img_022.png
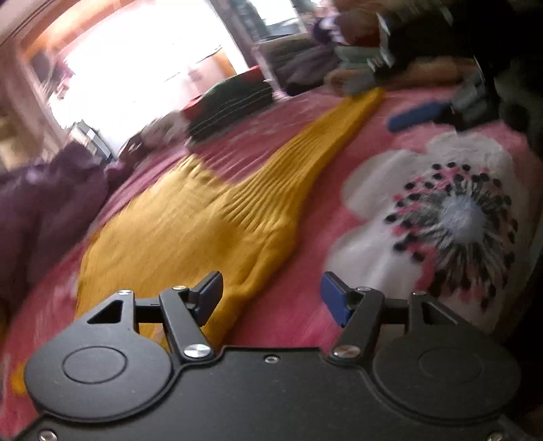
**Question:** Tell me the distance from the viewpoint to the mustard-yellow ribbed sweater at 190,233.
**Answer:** Maybe 239 mm.

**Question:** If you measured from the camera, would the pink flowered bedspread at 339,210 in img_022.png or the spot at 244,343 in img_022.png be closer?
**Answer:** The spot at 244,343 in img_022.png, by the look of it.

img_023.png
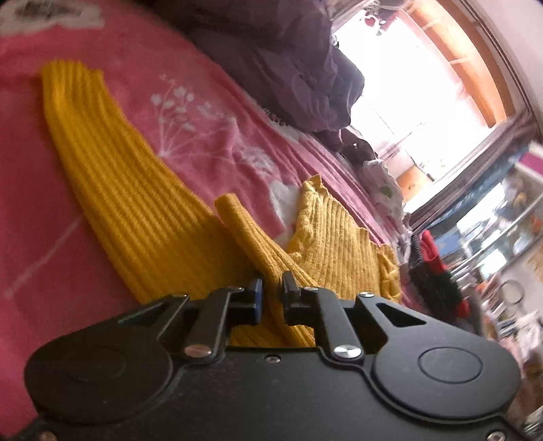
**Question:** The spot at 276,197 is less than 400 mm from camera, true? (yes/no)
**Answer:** yes

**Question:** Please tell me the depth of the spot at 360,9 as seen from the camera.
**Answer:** Roughly 1551 mm.

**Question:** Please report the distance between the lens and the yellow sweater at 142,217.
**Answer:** Approximately 141 mm.

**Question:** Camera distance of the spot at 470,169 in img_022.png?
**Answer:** About 156 mm.

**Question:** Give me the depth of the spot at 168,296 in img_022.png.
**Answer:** I'd estimate 91 mm.

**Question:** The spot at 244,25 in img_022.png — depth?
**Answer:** Somewhere near 1814 mm.

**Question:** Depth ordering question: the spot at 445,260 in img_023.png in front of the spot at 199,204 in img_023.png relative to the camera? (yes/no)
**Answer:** no

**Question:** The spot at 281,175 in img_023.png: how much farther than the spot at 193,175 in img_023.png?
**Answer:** Just about 135 mm.

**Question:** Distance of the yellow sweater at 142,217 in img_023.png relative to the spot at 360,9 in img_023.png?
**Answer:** It comes to 2461 mm.

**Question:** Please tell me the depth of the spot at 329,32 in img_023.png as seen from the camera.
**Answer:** Roughly 538 mm.

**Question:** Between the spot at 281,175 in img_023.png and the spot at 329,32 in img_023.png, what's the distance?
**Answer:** Around 501 mm, point to point.

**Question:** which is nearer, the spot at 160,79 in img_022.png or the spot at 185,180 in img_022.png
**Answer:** Should be the spot at 185,180 in img_022.png.

